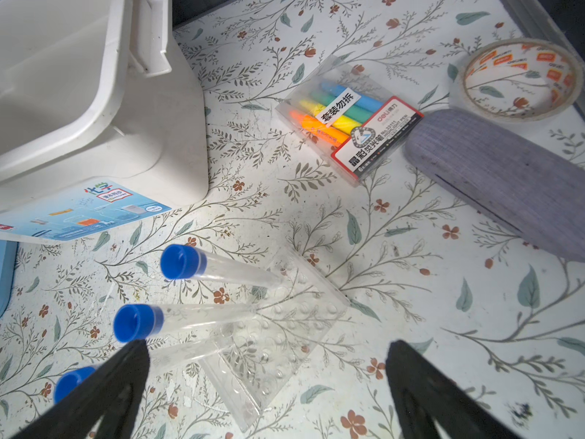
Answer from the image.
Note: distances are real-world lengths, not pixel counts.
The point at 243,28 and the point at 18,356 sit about 55.8 cm from each other.
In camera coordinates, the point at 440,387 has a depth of 7.8 cm.
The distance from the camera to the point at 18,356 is 30.4 cm.
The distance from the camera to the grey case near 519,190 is 20.7 cm.
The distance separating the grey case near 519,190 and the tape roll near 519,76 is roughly 14.2 cm.
